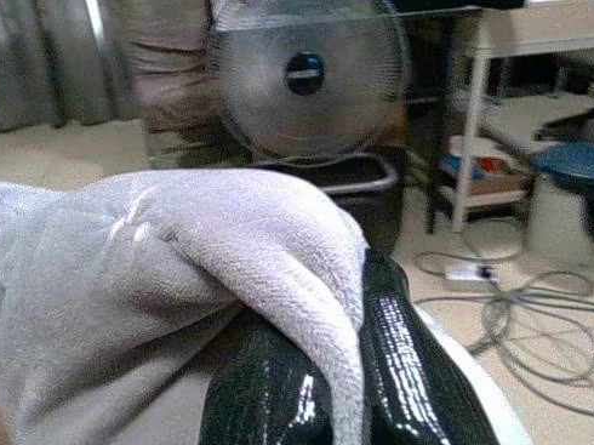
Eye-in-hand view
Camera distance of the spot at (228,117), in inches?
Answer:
45.7 inches.
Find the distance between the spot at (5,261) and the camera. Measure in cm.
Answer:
The camera is 14.2 centimetres from the spot at (5,261).
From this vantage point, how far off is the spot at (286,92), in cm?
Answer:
109.5 centimetres from the camera.
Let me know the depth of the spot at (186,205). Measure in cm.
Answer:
About 9.0 centimetres from the camera.
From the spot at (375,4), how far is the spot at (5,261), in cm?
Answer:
106.5 centimetres or so.
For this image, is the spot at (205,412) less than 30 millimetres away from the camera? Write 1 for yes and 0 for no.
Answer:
0
